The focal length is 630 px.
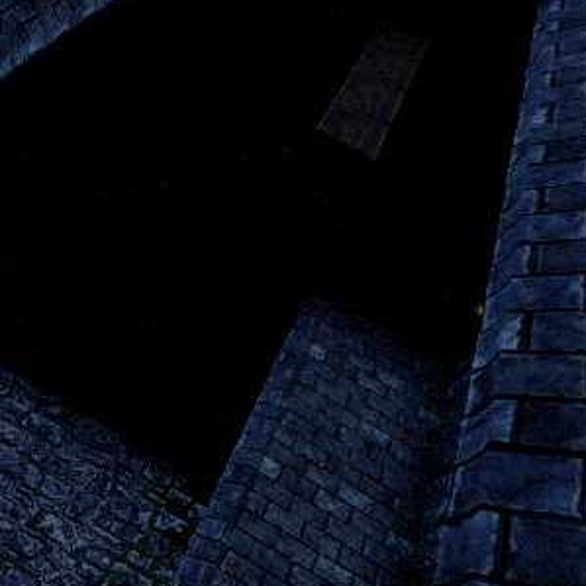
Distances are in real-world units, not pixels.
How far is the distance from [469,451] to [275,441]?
4.27m

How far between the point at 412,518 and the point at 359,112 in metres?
4.13

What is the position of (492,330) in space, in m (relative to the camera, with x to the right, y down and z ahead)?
(0.67, 0.13, 2.26)

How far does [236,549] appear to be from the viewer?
5.28 meters

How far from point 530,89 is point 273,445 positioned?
3.82 meters

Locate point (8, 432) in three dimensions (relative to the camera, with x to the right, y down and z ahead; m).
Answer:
(-5.21, 2.53, 10.89)

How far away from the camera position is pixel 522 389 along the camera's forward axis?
6.39ft

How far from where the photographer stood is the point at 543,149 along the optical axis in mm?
2924

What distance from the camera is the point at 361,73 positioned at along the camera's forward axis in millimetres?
3998

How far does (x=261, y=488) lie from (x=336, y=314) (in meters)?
2.36

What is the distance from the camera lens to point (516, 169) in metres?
3.02

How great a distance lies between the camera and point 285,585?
209 inches

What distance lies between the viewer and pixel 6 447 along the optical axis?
10.7 meters

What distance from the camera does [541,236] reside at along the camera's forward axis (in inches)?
97.1

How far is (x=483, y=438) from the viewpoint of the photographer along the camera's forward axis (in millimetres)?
1904

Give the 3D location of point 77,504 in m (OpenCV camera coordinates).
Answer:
(-3.86, 3.74, 10.74)
